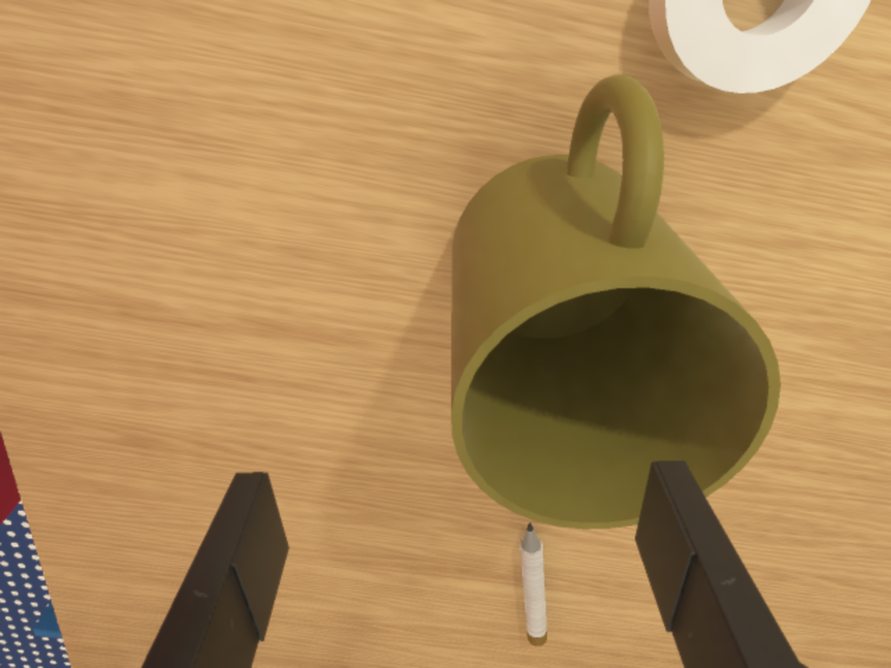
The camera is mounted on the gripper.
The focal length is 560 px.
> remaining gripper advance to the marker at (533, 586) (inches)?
5.3 inches
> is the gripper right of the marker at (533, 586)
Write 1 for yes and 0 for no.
0
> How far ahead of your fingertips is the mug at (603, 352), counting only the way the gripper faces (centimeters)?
12.5 centimeters
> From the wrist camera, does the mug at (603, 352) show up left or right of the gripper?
right
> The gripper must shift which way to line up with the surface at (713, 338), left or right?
right
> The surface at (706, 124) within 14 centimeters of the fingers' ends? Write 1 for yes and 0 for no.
0
